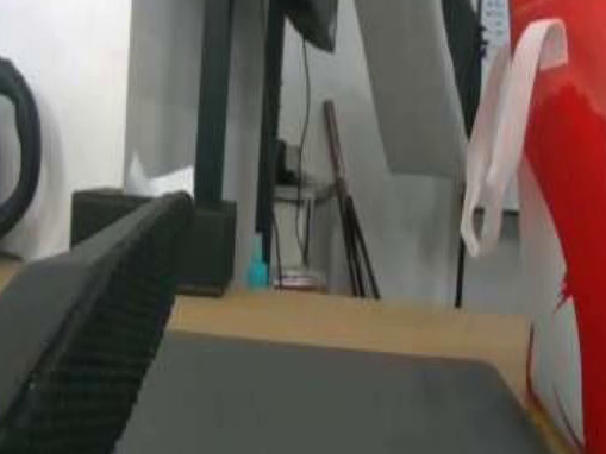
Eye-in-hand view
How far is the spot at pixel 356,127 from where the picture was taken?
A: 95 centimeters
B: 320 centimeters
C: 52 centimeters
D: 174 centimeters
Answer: B: 320 centimeters
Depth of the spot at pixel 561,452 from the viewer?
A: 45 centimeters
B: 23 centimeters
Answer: A: 45 centimeters
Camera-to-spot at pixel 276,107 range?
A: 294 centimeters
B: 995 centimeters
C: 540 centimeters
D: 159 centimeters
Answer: D: 159 centimeters
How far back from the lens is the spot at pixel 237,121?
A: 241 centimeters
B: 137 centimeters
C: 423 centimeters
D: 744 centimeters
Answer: B: 137 centimeters
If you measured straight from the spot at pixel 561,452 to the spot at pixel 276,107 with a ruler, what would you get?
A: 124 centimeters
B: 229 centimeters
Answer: A: 124 centimeters
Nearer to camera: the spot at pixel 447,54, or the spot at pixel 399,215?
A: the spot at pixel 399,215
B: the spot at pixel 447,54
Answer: B: the spot at pixel 447,54
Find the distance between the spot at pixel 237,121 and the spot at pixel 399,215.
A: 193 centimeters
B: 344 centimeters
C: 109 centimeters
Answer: A: 193 centimeters
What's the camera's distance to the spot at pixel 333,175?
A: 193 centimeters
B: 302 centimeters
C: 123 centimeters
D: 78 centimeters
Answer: B: 302 centimeters
